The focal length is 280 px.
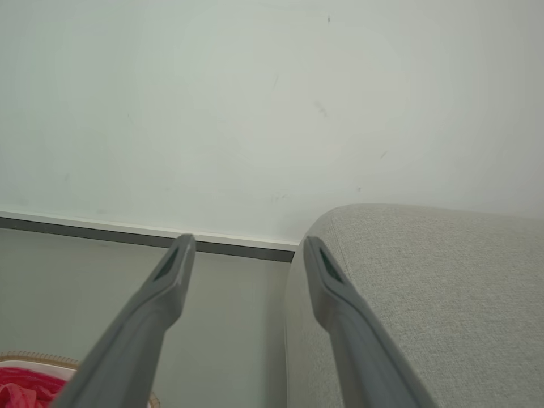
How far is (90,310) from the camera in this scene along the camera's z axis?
0.580m

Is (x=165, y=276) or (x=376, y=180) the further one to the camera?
(x=376, y=180)

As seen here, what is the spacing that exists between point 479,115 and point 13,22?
0.988 m

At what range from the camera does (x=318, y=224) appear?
0.460 m

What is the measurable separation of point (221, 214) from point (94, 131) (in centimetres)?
36.4

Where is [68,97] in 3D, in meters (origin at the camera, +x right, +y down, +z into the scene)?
(-0.460, -0.242, 0.607)

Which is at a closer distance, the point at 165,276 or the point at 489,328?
the point at 165,276

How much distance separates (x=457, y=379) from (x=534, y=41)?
655 millimetres

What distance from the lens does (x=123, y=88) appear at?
600 millimetres

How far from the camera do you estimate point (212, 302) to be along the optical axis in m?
0.648

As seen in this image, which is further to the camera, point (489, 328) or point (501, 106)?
point (501, 106)

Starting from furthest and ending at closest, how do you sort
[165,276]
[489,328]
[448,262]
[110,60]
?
1. [110,60]
2. [448,262]
3. [489,328]
4. [165,276]

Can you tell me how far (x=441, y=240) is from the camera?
349 mm

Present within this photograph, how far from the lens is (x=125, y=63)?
57.6 centimetres

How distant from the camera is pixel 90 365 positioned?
0.055 meters

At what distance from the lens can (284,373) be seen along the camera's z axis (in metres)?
0.515

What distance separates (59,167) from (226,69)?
0.507m

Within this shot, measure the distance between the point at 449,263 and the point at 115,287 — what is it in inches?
27.02

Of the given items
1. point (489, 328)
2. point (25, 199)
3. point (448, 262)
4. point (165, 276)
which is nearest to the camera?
point (165, 276)

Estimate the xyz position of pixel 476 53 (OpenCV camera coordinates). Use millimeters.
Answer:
(389, -286, 557)

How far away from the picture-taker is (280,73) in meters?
0.584

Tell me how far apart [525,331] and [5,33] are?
0.962 m

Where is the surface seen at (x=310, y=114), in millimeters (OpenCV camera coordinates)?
(82, -191, 621)
